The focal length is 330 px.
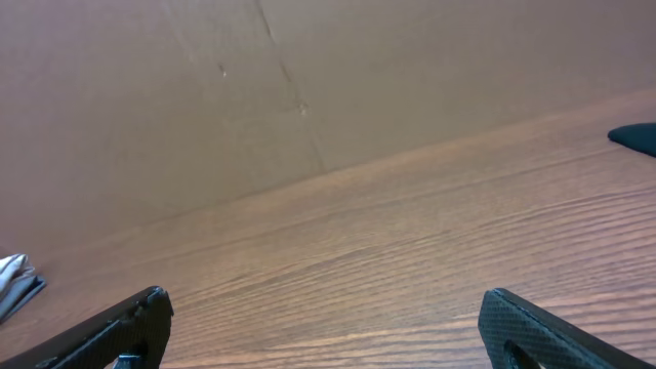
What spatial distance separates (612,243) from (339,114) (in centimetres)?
41.5

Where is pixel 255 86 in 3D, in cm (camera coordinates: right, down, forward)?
(-12.0, -16.7, 57.4)

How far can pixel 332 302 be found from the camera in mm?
348

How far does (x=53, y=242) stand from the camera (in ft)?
2.585

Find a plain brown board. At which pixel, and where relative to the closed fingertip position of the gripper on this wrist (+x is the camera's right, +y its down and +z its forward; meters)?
[205, 103], offset (-0.214, -0.178, 0.499)

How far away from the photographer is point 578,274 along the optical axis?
280mm

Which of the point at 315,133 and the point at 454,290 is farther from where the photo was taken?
the point at 315,133

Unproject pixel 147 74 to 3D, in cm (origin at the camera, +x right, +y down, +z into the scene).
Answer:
(-30.9, -18.9, 57.3)

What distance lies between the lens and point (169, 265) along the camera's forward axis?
0.534m

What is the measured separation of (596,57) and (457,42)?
8.65 inches

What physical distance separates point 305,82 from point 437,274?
38.0 cm

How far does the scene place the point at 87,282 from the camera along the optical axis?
58.3 centimetres

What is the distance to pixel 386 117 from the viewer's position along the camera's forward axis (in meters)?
0.588

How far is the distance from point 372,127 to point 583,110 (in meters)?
0.335

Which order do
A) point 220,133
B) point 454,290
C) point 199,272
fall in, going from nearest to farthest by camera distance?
point 454,290 < point 199,272 < point 220,133

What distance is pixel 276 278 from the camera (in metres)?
0.415

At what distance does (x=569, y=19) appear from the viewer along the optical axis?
19.56 inches

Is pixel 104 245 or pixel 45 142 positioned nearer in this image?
pixel 45 142
